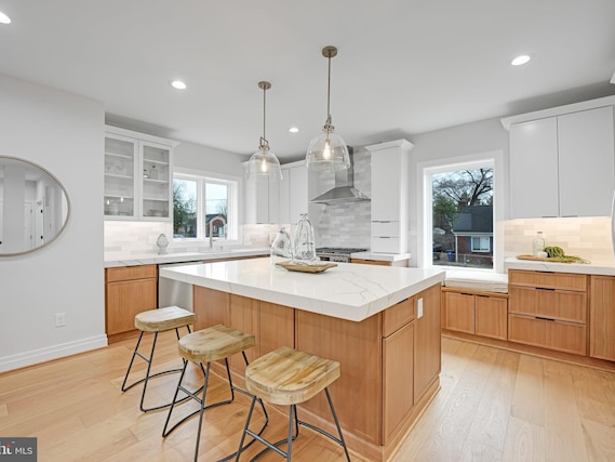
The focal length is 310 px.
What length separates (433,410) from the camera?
2060 millimetres

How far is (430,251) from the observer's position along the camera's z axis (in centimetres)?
435

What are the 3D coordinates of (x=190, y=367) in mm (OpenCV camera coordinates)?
(-1040, 1215, 2757)

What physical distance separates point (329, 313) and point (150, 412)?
62.3 inches

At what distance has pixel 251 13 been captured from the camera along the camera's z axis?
193cm

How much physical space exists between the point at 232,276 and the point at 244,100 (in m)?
2.02

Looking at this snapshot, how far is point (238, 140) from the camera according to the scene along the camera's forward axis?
15.1 ft

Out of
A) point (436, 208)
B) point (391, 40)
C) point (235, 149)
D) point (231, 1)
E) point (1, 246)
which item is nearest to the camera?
point (231, 1)

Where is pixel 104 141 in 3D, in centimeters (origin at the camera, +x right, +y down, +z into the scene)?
(-220, -97, 335)

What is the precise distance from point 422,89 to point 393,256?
6.63 feet

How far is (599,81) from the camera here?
277 centimetres

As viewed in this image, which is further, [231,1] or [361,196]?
[361,196]

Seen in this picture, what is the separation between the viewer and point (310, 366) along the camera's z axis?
4.73ft

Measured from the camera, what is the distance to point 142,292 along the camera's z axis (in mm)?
3570

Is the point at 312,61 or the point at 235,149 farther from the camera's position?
the point at 235,149

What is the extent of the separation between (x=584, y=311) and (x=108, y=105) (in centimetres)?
505

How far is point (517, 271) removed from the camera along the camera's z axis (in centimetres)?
302

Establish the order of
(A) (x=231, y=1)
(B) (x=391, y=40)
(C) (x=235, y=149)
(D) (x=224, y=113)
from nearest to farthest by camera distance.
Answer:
(A) (x=231, y=1), (B) (x=391, y=40), (D) (x=224, y=113), (C) (x=235, y=149)

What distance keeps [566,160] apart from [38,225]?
5109mm

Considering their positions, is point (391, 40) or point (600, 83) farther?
point (600, 83)

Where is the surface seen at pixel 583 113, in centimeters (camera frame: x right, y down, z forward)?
(266, -113, 297)

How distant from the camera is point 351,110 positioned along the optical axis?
3484 mm

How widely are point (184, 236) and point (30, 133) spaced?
7.51ft
